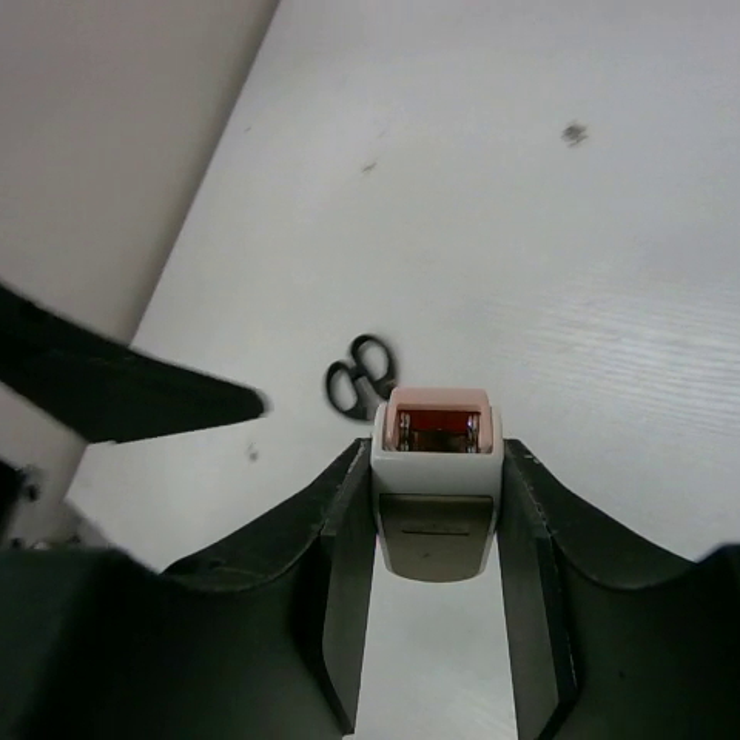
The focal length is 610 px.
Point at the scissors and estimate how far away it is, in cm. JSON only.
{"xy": [359, 376], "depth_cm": 46.1}
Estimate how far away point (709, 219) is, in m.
0.341
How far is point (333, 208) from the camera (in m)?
0.554
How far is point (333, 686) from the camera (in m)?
0.091
